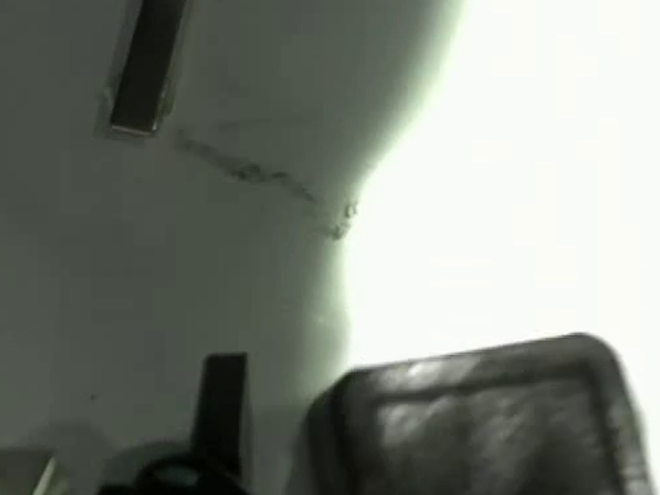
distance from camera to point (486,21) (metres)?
0.219
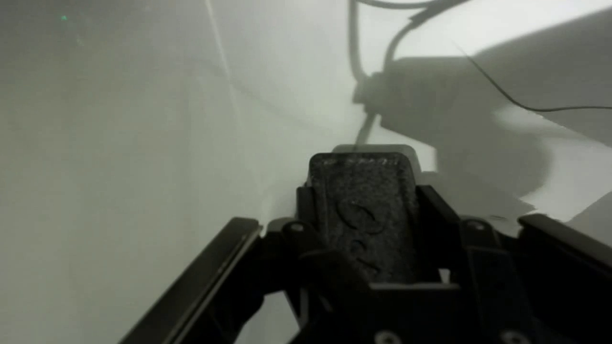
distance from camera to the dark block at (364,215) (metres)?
0.149
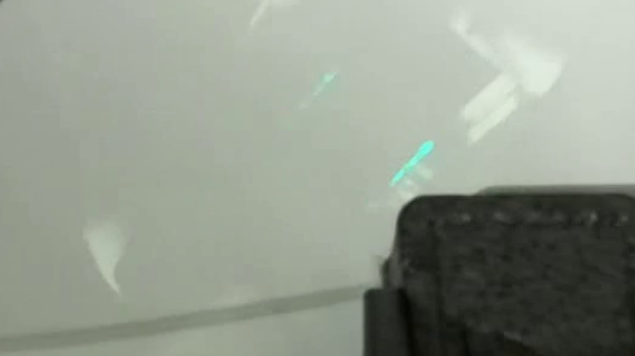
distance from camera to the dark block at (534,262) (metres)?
0.154
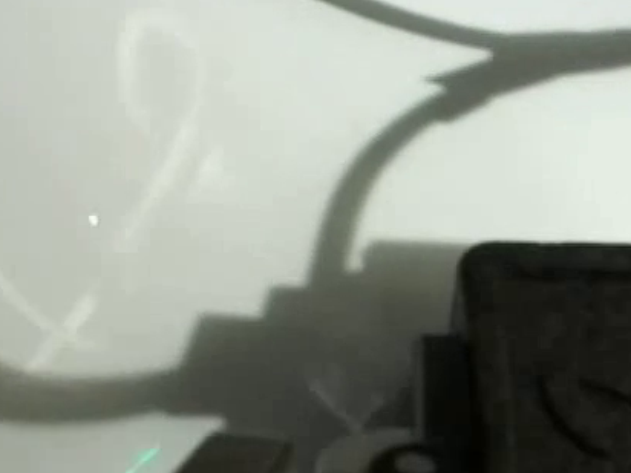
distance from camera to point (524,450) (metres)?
0.142
